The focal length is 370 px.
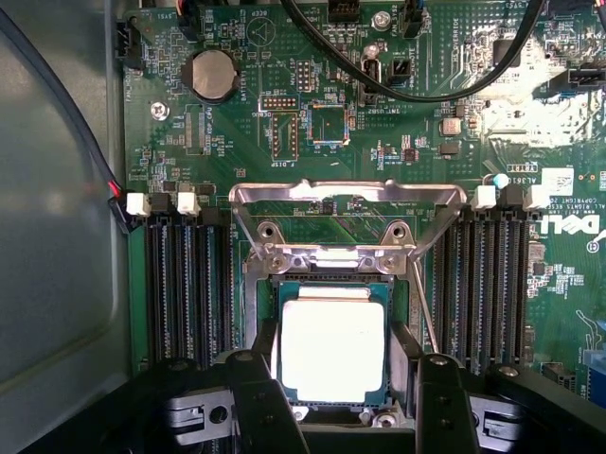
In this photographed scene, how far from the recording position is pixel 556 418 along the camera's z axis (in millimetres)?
80

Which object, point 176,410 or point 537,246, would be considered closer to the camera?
point 176,410

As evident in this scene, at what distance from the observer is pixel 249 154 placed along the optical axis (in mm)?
162

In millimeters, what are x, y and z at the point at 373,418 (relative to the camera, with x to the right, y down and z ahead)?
(31, 81, 161)

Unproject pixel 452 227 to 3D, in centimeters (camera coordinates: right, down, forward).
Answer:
(6.3, -0.2, 15.6)

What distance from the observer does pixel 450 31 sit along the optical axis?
6.09 inches

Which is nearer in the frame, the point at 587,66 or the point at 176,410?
the point at 176,410

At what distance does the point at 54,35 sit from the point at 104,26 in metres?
0.035

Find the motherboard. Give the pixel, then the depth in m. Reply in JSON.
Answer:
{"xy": [425, 113], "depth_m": 0.157}

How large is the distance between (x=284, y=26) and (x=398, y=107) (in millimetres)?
60

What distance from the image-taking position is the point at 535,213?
14.3 centimetres

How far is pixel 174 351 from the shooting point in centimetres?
16.6

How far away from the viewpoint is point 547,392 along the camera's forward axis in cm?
8.6

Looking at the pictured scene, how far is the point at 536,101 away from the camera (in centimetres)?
15.5

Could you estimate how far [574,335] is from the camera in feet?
0.527

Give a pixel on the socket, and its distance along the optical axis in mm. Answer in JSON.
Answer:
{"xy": [389, 295], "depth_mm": 158}

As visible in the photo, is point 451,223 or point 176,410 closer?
point 176,410

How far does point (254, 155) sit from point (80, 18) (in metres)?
0.081

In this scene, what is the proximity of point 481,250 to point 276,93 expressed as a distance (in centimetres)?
10.9
